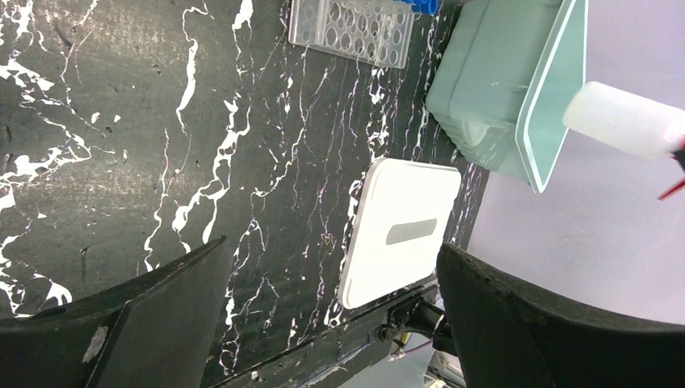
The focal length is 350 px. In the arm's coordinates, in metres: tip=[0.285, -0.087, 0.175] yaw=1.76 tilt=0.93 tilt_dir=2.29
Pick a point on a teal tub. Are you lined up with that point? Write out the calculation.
Teal tub: at (510, 76)
Where the gripper would land, going straight down: (160, 156)
Error right in the picture: about 0.364 m
Error up in the picture: about 0.030 m
Picture right, in the arm's axes = (cos(yaw), sin(yaw)) = (cos(1.76), sin(1.76)) = (-0.188, 0.982)
Picture up, in the arm's axes = (-sin(yaw), cos(yaw)) = (-0.982, -0.188)
Move = error right * picture right + error up * picture up = 0.364 * (-0.188, 0.982) + 0.030 * (-0.982, -0.188) = (-0.098, 0.352) m
Target = tip + move = (0.285, -0.087) + (-0.098, 0.352) = (0.187, 0.265) m
Length of the move = sqrt((-0.098)^2 + 0.352^2) = 0.365 m
Lined up (within 0.02 m)? 0.365 >= 0.02, so no
